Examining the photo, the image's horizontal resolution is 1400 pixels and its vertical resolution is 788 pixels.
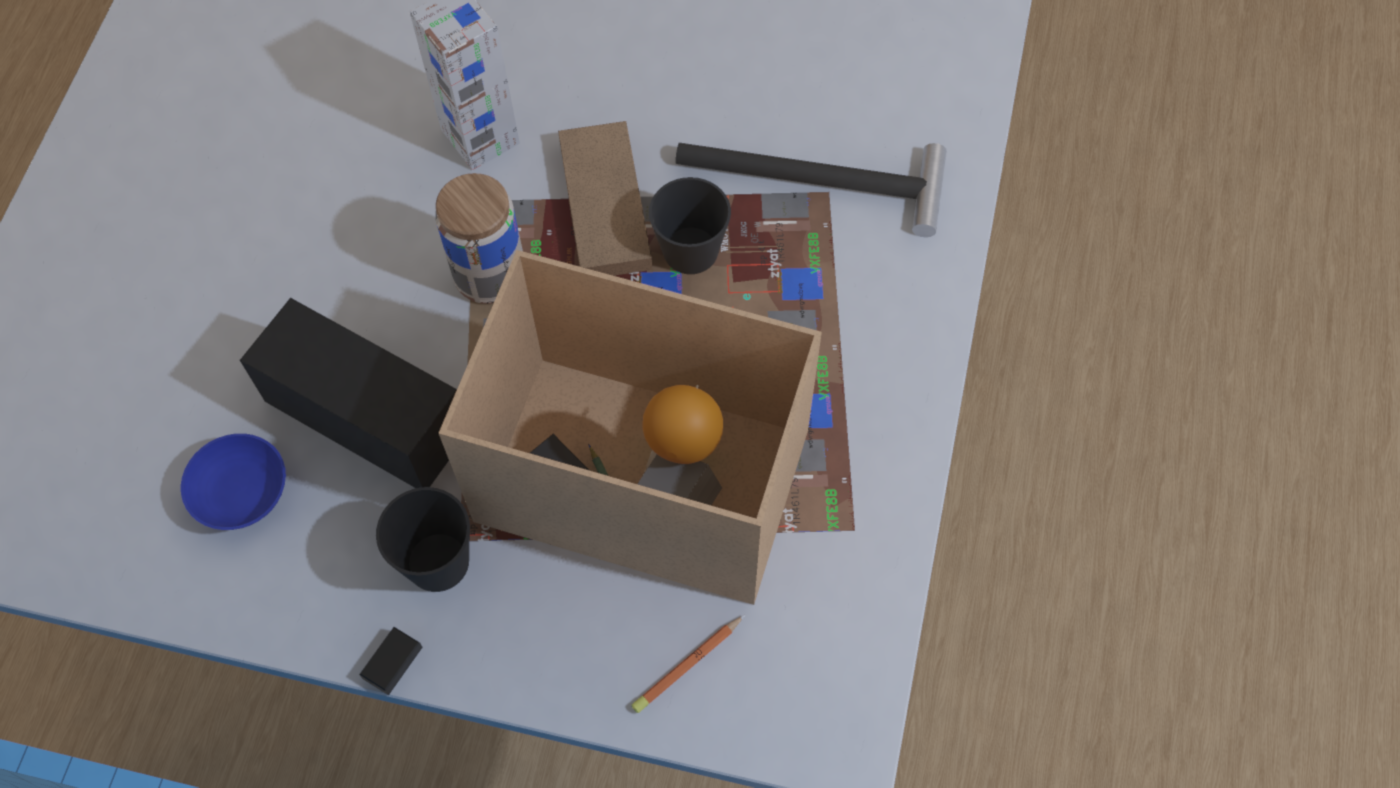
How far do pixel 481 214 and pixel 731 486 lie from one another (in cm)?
37.8

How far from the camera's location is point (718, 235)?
160.7cm

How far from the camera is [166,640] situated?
1501 millimetres

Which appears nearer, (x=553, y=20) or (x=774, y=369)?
(x=774, y=369)

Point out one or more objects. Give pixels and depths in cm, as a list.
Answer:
- cup (690, 223): 169.6 cm
- jar (477, 234): 153.7 cm

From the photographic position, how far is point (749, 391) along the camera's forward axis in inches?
60.72

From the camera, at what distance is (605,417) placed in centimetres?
160.1

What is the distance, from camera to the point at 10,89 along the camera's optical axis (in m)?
2.822

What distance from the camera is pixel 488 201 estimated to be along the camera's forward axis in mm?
1551

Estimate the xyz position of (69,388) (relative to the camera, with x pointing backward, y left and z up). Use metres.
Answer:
(-1.624, 0.676, 0.006)

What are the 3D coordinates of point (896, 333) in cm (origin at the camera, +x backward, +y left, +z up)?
(-164.7, -21.4, 6.6)

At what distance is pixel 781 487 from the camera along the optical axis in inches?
56.56

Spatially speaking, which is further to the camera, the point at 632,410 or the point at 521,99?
the point at 521,99

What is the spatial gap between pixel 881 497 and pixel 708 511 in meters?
0.301

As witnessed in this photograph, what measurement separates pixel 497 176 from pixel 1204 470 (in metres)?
1.339

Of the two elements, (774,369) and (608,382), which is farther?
(608,382)

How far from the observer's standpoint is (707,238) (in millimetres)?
1695

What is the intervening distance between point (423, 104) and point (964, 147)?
63.5 centimetres
